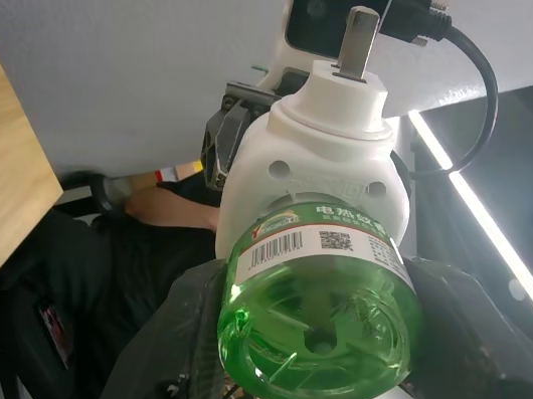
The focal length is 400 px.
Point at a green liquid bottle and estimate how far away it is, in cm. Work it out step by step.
Location: (320, 319)
Endpoints: (225, 291), (419, 323)
Size in pixels = sqrt((419 - 225)**2 + (323 - 291)**2) = 197 px
Real size ~ 3.7 cm
Depth = focal length * real size / size in pixels = 400 * 3.7 / 197 = 7.5 cm
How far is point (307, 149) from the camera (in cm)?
9.7
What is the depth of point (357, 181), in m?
0.100
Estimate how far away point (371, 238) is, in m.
0.078
